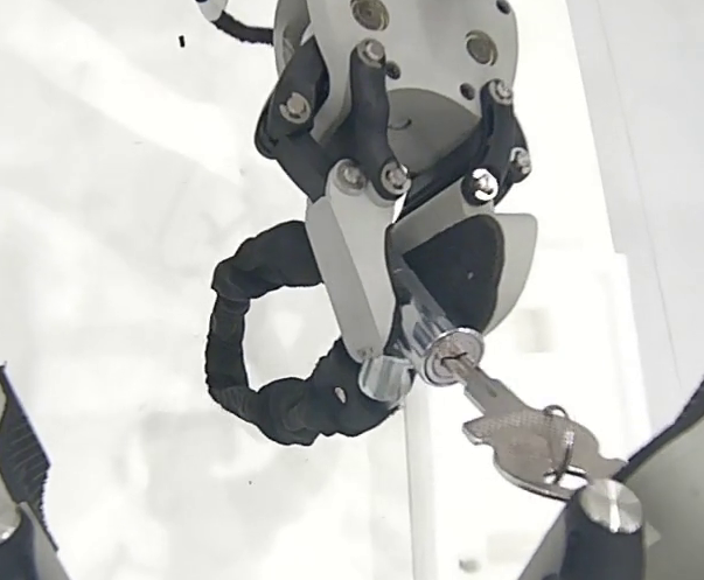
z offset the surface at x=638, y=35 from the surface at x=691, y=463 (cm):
142.6
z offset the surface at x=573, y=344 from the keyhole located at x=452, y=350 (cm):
34.9
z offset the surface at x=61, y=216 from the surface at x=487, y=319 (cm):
26.9
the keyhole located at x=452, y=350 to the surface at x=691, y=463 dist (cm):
7.1
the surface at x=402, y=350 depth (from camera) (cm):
15.3
